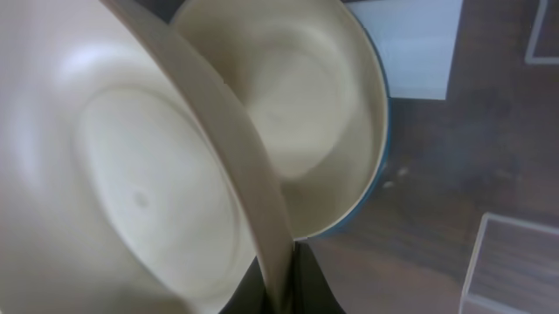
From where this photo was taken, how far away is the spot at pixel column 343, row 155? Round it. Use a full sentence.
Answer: In this image, the depth of the spot at pixel column 343, row 155 is roughly 0.22 m.
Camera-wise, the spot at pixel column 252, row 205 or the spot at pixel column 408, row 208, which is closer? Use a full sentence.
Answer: Of the spot at pixel column 252, row 205 and the spot at pixel column 408, row 208, the lower depth value goes to the spot at pixel column 252, row 205.
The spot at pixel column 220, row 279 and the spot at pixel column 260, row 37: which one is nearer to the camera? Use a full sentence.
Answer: Comparing the spot at pixel column 220, row 279 with the spot at pixel column 260, row 37, the nearer to the camera is the spot at pixel column 220, row 279.
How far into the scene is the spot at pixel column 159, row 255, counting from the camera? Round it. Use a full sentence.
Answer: The distance from the camera to the spot at pixel column 159, row 255 is 0.16 m.
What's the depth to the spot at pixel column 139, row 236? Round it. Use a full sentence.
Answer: In camera coordinates, the spot at pixel column 139, row 236 has a depth of 0.16 m.
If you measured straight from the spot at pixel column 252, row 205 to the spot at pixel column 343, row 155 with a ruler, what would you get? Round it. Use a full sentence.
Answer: The vector from the spot at pixel column 252, row 205 to the spot at pixel column 343, row 155 has a length of 0.15 m.
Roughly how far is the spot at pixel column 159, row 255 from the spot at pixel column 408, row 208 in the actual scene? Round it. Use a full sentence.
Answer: The actual distance between the spot at pixel column 159, row 255 and the spot at pixel column 408, row 208 is close to 0.19 m.
